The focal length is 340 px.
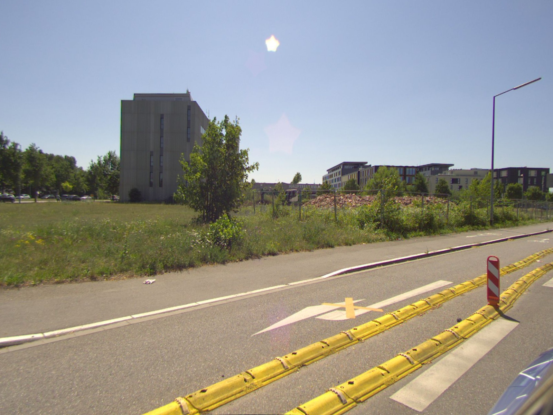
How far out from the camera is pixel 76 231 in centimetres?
1041

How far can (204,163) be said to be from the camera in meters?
15.2

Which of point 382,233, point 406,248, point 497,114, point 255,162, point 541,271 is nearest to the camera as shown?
point 541,271

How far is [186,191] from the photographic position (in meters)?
15.7

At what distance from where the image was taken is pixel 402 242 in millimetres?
12901

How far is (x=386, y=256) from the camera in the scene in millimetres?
9658

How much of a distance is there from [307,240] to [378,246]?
2.57 m

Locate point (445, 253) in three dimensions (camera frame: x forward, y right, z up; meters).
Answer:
(11.19, 5.31, -1.39)

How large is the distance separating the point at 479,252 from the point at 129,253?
10.7 metres

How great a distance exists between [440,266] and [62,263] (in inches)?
330

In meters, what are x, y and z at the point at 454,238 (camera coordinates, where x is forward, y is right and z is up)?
(15.23, 7.59, -1.25)

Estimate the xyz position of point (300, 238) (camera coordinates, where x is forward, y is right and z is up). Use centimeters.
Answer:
(1055, 71, -91)

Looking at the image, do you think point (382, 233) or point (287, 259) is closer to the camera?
point (287, 259)

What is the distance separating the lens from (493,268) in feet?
28.0

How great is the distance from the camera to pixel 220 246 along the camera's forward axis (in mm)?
8629

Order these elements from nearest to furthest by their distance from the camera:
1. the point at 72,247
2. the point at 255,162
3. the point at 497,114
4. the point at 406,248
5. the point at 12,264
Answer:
1. the point at 12,264
2. the point at 72,247
3. the point at 406,248
4. the point at 255,162
5. the point at 497,114

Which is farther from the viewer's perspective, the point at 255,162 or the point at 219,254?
the point at 255,162

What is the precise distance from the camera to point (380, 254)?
983 centimetres

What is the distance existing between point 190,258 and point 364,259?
4347 millimetres

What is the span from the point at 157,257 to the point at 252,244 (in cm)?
251

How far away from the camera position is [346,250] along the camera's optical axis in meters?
10.5

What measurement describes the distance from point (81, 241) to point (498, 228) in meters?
23.3

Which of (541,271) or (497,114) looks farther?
(497,114)
